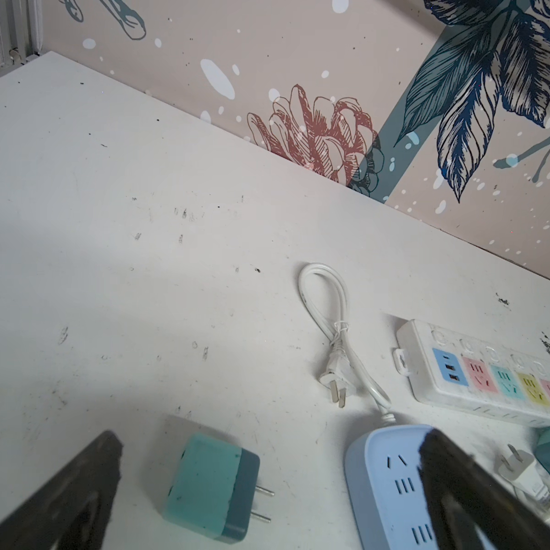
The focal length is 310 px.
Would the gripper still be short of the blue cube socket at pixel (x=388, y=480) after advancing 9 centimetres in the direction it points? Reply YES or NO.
NO

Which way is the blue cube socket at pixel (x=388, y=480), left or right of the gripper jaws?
right

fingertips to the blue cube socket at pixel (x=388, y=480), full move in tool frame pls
8.3 centimetres right, 12.9 centimetres down, 6.6 centimetres forward

